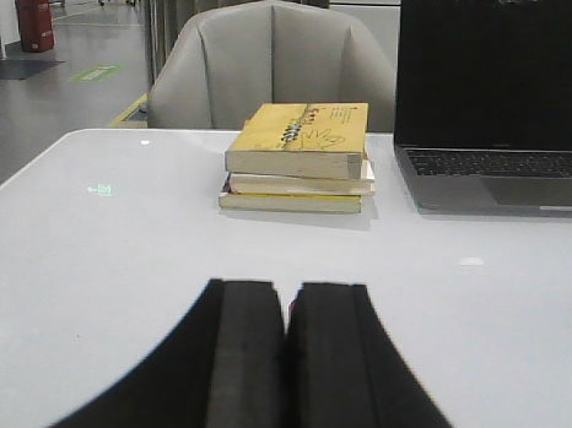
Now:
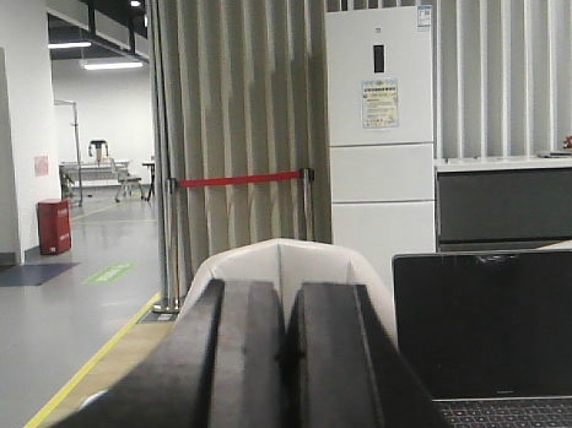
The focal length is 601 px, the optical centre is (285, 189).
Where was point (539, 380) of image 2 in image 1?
[539, 135]
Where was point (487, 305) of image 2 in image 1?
[499, 53]
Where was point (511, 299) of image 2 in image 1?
[525, 48]
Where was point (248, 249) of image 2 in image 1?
[239, 8]
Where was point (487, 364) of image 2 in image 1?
[488, 116]
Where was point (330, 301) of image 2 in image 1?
on the gripper
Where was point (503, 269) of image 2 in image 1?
[523, 13]
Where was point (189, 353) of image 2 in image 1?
on the gripper
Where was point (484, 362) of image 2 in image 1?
[485, 113]
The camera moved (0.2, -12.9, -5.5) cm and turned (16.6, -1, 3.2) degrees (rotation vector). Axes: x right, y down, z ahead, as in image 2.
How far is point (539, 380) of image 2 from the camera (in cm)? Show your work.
Same point in image 1: (539, 135)
Lens distortion: small
Without the rotation = (539, 135) rotated by (-16.6, 1, -3.2) degrees = (556, 296)
Parallax in y = 296 - 380 = -84 px
Pixels from centre = 296 - 189 = 107 px
Depth = (focal length × move down - pixels from centre × move ahead) / parallax = (601 × (-12.9) - 107 × (-5.5)) / (-84) = (-7752.9 - (-588.5)) / (-84) = -7164.4 / (-84) = 85.3 cm
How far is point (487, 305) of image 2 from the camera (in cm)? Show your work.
Same point in image 1: (499, 53)
Lens distortion: small
Without the rotation = (499, 53) rotated by (-16.6, 1, -3.2) degrees = (502, 217)
Parallax in y = 217 - 305 = -88 px
Pixels from centre = 217 - 189 = 28 px
Depth = (focal length × move down - pixels from centre × move ahead) / parallax = (601 × (-12.9) - 28 × (-5.5)) / (-88) = (-7752.9 - (-154)) / (-88) = -7598.9 / (-88) = 86.4 cm
